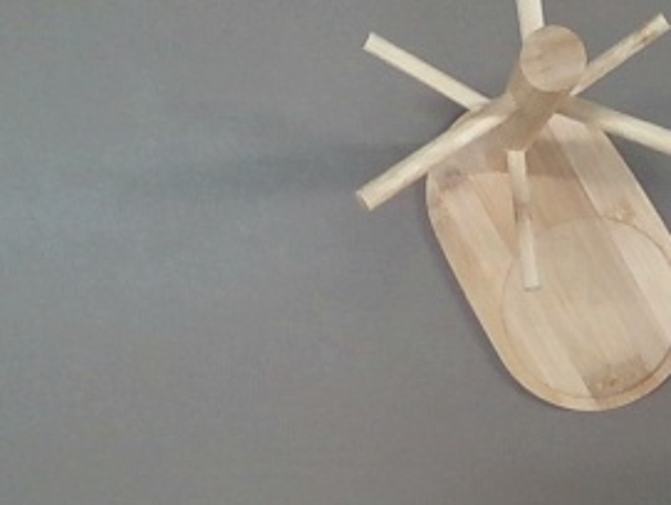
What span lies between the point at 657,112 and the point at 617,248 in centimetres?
9.6

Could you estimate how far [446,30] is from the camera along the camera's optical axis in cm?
63.8

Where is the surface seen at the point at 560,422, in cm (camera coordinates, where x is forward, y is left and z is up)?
(62.5, -15.1, -11.4)

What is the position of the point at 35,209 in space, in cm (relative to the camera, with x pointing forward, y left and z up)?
(66.1, 19.1, 2.7)

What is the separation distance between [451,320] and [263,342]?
0.409 feet

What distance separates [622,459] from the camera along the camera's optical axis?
620 mm

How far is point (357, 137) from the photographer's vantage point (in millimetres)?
642

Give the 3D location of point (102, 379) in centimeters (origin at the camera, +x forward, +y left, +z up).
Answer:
(65.5, 15.0, -8.5)

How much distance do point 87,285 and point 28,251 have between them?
44mm

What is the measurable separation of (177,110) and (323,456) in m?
0.246

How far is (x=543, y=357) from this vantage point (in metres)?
0.618

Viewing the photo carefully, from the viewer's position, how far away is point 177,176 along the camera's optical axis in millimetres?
653

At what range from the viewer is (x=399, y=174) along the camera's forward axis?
38.0 centimetres

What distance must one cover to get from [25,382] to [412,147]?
29.6 centimetres

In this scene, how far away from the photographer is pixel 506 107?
39.1 centimetres

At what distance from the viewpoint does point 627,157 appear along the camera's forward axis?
0.624 m

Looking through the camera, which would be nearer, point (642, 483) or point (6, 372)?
point (642, 483)

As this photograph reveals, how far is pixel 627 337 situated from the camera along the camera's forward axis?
612 millimetres

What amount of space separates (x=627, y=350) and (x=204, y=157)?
0.305 metres
